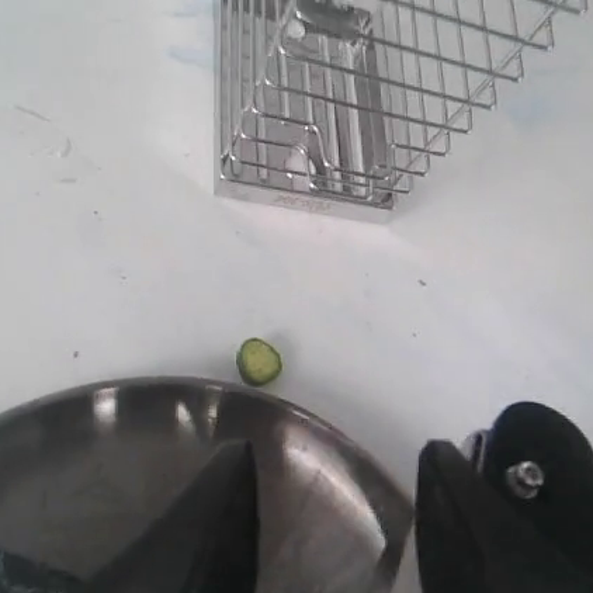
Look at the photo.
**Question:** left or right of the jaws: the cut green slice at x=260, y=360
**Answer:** Relative to the end effector, the cut green slice at x=260, y=360 falls on the left.

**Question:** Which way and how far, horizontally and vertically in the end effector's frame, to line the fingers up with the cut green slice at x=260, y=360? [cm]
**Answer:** The sideways and vertical offset from the gripper's axis to the cut green slice at x=260, y=360 is 3.3 centimetres left and 6.2 centimetres down.

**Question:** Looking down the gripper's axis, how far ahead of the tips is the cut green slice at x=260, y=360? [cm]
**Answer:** The along-axis distance from the fingertips to the cut green slice at x=260, y=360 works out to 18.5 centimetres.

